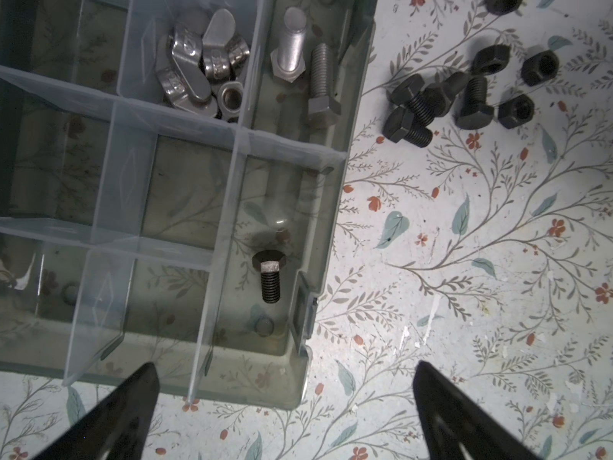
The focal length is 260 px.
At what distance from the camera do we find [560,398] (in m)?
0.256

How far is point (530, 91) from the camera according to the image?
0.765 ft

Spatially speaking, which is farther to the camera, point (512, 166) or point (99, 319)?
point (512, 166)

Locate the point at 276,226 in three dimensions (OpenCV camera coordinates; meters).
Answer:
(-0.024, -0.003, 0.199)

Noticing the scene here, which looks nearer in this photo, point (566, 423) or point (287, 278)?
point (287, 278)

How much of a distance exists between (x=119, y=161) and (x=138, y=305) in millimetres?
104

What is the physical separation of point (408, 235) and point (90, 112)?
0.248m

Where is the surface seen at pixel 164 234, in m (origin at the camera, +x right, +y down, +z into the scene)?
(-0.107, 0.003, 0.184)

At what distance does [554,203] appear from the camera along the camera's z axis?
243 millimetres

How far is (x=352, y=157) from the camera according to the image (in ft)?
0.684

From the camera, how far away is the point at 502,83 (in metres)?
0.228

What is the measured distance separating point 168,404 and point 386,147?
256mm

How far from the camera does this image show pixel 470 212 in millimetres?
229

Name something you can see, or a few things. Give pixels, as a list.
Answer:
- grey-green organizer box (319, 247)

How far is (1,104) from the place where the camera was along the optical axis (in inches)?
4.94

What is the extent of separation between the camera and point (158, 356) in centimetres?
17.6

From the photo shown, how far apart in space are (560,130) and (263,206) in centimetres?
26.1

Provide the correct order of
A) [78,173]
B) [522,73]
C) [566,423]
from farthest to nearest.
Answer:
[566,423], [522,73], [78,173]
